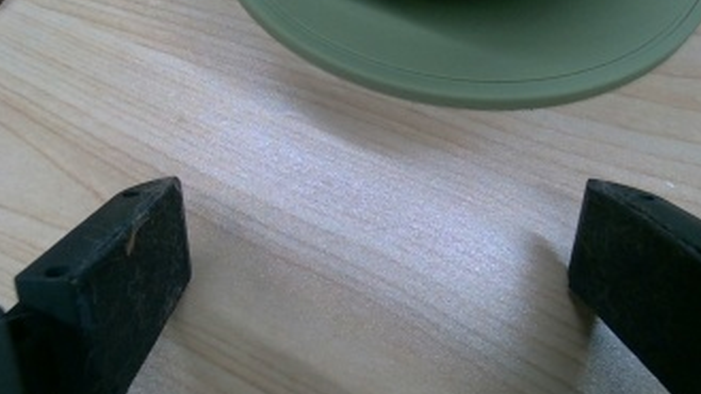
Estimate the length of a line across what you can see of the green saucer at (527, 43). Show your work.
Real span ≈ 12.4 cm
Edge pixels: (256, 20), (699, 20)
Span in the image = 699 - 256 = 443 px
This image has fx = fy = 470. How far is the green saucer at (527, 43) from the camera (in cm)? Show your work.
Depth = focal length * real span / span in the image = 470 * 12.4 / 443 = 13.2 cm
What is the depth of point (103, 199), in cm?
10.9
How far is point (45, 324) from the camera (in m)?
0.06
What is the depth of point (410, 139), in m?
0.12
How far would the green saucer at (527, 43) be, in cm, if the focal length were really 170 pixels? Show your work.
Depth = focal length * real span / span in the image = 170 * 12.4 / 443 = 4.8 cm
